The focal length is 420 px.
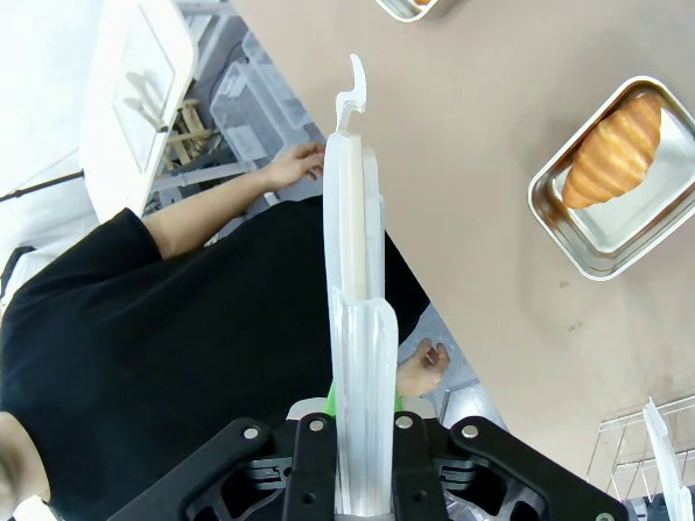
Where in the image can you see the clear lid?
(358, 326)

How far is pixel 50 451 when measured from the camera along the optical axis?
14.70 inches

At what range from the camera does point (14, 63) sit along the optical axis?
1200 mm

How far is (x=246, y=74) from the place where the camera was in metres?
1.792

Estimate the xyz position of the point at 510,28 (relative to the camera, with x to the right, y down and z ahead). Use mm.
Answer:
(173, -248, 381)

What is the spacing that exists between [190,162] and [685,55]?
89.79 inches

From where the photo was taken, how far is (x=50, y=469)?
14.48 inches

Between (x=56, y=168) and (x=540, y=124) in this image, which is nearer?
(x=540, y=124)

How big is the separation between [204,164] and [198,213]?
1.685 metres

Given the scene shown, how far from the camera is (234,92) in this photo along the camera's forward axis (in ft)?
6.159

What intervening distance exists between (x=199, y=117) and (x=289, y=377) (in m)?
2.020

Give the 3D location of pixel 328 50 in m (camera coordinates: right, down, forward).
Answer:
(-0.027, -0.294, 0.543)

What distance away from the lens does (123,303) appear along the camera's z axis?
48.7 centimetres

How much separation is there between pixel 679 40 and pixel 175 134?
2255 mm

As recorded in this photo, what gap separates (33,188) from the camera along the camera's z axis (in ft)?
5.102

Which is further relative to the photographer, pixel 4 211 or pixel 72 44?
pixel 4 211

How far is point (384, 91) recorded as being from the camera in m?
0.515
